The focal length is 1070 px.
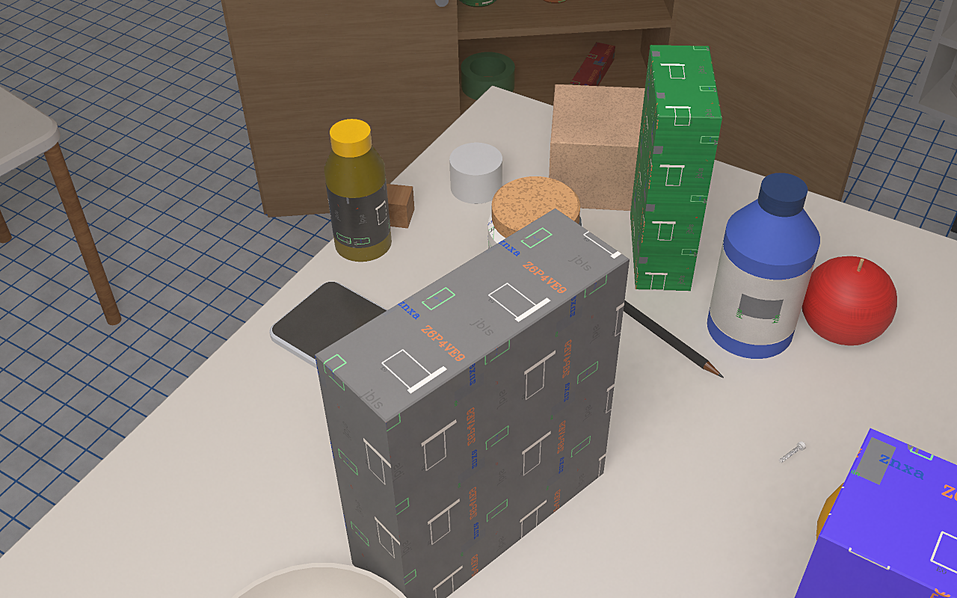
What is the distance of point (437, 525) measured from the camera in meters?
0.581

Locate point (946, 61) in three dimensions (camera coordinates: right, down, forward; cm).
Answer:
(113.1, -57.4, 258.2)

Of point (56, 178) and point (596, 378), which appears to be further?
point (56, 178)

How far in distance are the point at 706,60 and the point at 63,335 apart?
1.651m

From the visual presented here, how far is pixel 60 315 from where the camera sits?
211.0cm

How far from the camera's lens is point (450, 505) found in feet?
1.902

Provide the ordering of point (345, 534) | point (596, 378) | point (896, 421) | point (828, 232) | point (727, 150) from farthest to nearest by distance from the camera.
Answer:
point (727, 150) > point (828, 232) > point (896, 421) > point (345, 534) > point (596, 378)

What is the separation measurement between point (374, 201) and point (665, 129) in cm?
23.0

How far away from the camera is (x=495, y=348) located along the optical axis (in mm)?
522

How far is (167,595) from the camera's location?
2.117ft

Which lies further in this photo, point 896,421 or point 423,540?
point 896,421

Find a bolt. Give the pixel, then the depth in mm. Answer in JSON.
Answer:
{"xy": [798, 448], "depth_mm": 712}

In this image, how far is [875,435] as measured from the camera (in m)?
0.492

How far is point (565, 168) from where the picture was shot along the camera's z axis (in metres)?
0.865

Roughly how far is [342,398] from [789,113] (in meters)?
1.630

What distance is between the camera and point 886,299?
0.744 meters

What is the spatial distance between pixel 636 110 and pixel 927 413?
0.327m

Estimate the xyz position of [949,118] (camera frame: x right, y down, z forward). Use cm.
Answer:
(111.3, -42.7, 252.3)

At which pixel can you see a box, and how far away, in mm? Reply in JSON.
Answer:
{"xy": [674, 165], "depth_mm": 738}
